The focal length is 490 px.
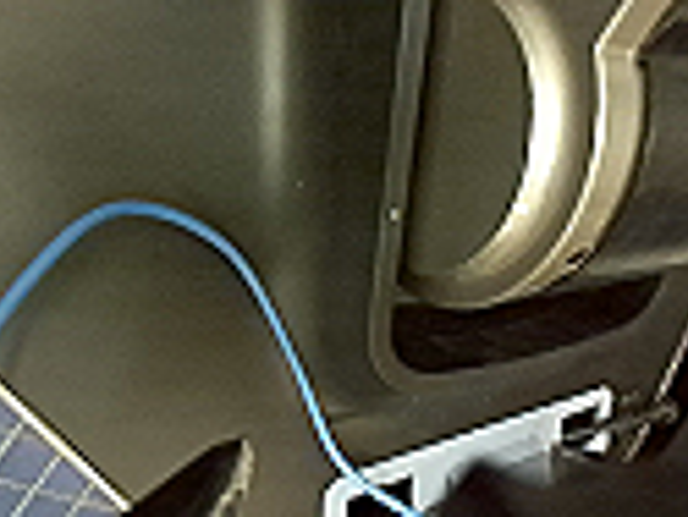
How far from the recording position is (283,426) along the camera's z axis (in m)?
0.212

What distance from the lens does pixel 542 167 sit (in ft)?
0.475

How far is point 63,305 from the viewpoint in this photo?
0.157 metres

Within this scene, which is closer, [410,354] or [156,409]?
[156,409]

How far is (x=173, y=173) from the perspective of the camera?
0.560 feet

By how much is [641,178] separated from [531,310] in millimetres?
158

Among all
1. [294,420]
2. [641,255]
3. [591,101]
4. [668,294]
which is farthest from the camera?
[668,294]

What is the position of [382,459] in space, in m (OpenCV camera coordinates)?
(0.019, 0.100, 0.244)

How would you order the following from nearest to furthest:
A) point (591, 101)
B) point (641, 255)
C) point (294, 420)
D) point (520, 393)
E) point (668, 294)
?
point (591, 101)
point (641, 255)
point (294, 420)
point (520, 393)
point (668, 294)

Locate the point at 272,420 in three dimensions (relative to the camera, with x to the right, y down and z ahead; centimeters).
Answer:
(-3.1, 7.0, 20.8)

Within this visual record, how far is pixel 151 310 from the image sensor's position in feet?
0.567

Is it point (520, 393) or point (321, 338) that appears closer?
point (321, 338)

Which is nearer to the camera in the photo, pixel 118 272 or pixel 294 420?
pixel 118 272

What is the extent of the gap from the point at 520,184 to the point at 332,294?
0.085 meters

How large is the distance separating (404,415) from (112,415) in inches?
5.35

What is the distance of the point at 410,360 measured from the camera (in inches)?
8.74

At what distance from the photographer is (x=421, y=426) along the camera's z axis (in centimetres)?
25.3

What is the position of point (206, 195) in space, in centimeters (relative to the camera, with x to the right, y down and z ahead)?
(-5.0, -2.3, 17.8)

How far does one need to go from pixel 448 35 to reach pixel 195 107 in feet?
0.290

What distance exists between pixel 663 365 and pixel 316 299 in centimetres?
30.3

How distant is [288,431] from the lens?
8.42 inches

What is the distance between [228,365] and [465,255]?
0.100 m

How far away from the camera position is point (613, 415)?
1.130 ft
